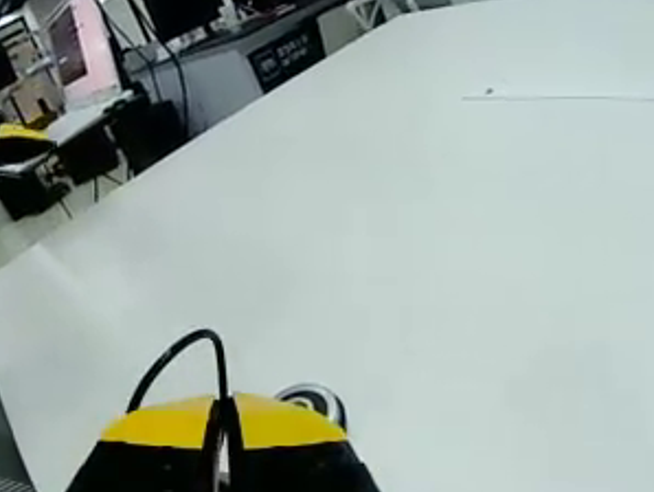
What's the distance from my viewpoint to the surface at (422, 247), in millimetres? 334 millimetres.
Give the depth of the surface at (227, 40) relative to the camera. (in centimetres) 214.2 centimetres.
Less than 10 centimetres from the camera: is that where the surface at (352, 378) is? Nope.
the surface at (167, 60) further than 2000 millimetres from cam Yep.
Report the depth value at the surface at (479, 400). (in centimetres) 21.8 centimetres.
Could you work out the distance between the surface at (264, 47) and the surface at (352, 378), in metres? 2.187 metres.
